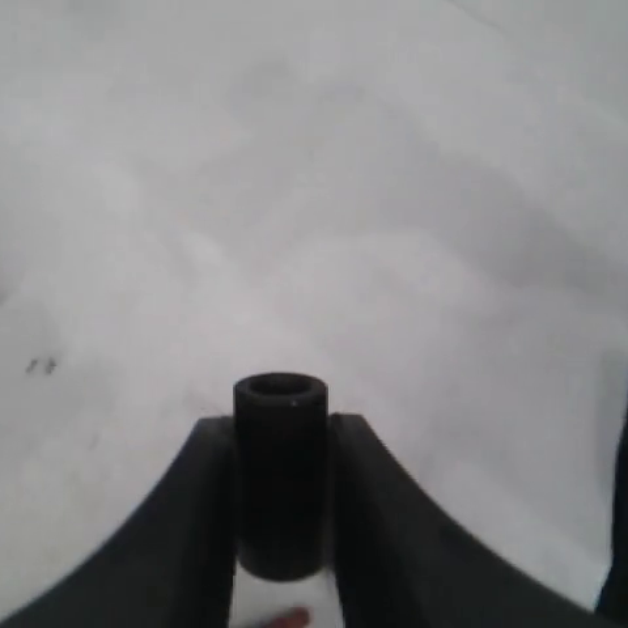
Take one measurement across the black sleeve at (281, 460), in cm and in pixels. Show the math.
Physical size ≈ 3.6 cm
Edges: (279, 372), (286, 582)
Apparent size = √((286 − 279)² + (582 − 372)²) = 210 px
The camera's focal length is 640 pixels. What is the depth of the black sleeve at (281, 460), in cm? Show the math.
Depth = focal length × physical size / apparent size = 640 × 3.6 / 210 = 11.0 cm
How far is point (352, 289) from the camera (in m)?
0.451
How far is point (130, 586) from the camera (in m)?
0.068
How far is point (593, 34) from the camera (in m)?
0.587
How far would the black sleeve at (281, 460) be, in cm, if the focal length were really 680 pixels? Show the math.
Depth = focal length × physical size / apparent size = 680 × 3.6 / 210 = 11.7 cm
